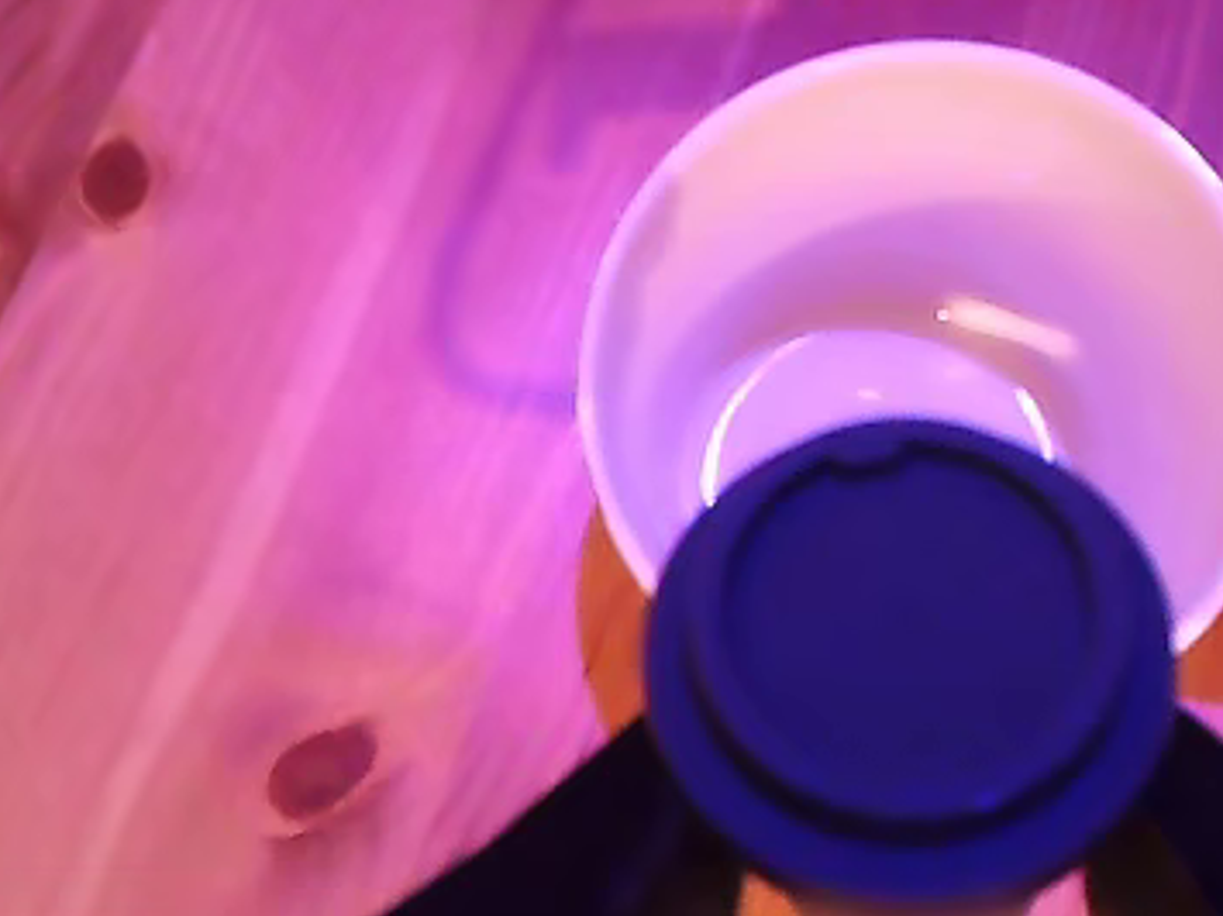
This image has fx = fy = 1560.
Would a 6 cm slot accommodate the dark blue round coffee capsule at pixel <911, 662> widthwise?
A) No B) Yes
B
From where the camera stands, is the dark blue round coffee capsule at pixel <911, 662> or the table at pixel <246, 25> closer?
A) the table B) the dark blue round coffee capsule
B
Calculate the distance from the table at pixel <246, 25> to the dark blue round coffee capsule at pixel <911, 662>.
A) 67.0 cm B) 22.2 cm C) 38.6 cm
B
